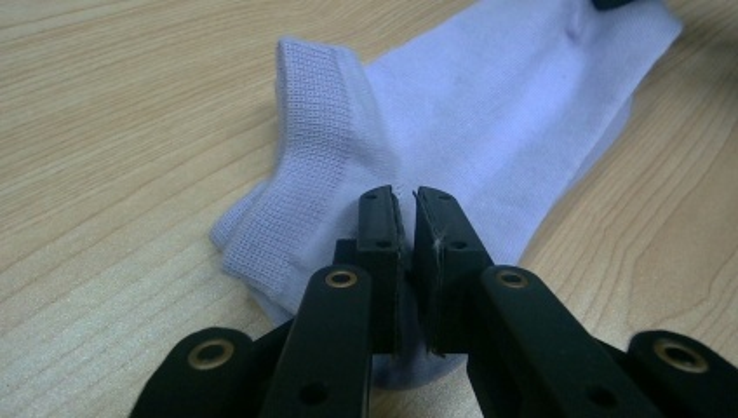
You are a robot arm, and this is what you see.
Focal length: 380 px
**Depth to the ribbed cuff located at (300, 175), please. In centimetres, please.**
around 9.9 centimetres

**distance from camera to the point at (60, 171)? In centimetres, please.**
around 11.2 centimetres

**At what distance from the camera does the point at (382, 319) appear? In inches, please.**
around 2.9 inches

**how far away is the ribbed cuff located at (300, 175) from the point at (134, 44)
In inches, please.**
around 3.8 inches

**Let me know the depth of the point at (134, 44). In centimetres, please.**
around 14.1 centimetres

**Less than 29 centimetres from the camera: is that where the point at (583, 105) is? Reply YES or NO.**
YES

